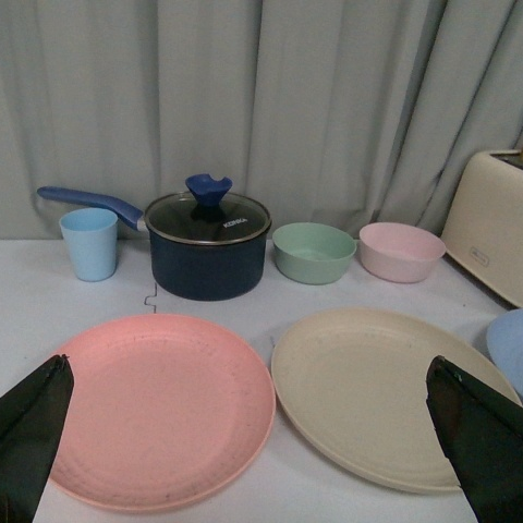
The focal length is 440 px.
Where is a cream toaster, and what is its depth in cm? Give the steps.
Position in the image: (497, 226)
Edge pixels: (495, 151), (495, 291)
Span in the image = 291 - 151 = 140 px
Actual span ~ 19.9 cm
Depth = focal length * actual span / span in the image = 440 * 19.9 / 140 = 62.5 cm
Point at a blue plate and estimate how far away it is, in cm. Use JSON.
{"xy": [519, 335], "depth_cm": 50.5}
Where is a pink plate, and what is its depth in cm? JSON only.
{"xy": [172, 409], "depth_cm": 41.4}
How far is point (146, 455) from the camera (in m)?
0.368
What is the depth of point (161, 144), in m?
0.589
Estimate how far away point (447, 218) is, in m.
0.672
